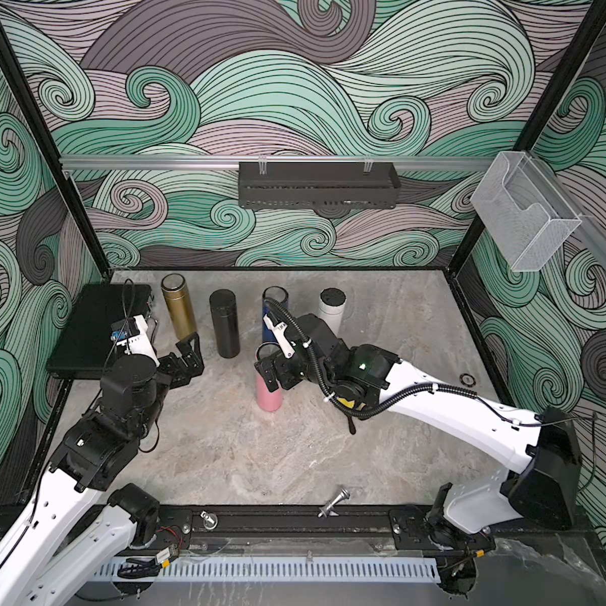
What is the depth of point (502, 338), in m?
1.04
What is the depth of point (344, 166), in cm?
96.6
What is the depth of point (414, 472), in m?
0.83
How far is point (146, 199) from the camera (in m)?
1.08
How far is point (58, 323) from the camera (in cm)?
101.2
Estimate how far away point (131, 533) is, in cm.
62.2
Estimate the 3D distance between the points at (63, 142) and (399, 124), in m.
0.85
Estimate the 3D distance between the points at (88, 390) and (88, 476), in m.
0.56
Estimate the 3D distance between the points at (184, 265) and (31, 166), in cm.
51.3
